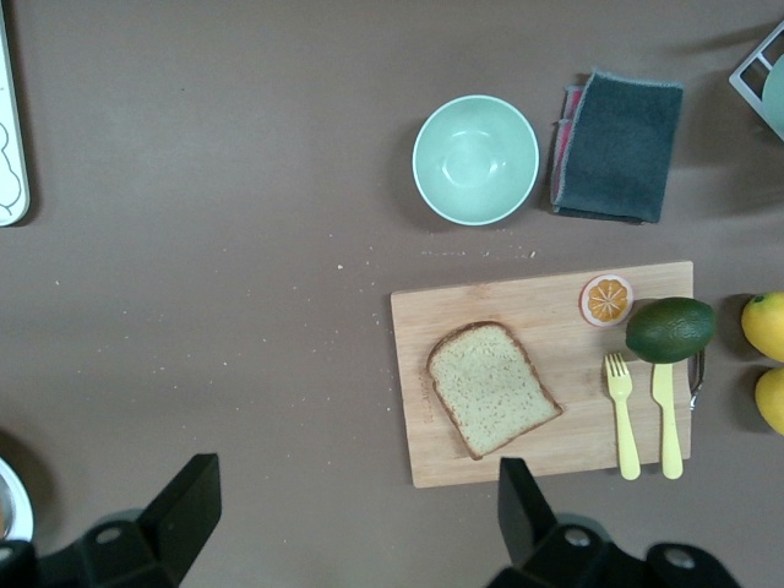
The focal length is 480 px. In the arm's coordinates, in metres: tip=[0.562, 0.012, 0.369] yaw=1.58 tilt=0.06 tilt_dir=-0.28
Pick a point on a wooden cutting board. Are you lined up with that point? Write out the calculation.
Wooden cutting board: at (537, 306)
Spot straight below the gripper: (387, 291)
Error right in the picture ≈ 0.162 m
Error up in the picture ≈ -0.016 m
Picture right, in the arm's axes = (cos(yaw), sin(yaw)) = (cos(1.58), sin(1.58)) = (-0.009, 1.000)
Picture up, in the arm's axes = (-sin(yaw), cos(yaw)) = (-1.000, -0.009)
Move = error right × picture right + error up × picture up = 0.162 × (-0.009, 1.000) + (-0.016) × (-1.000, -0.009) = (0.015, 0.162) m
New position = tip + move = (0.562, 0.012) + (0.015, 0.162) = (0.577, 0.174) m
Distance to move = √(0.015² + 0.162²) = 0.163 m
Lined up (within 0.02 m)? 0.163 ≥ 0.02, so no
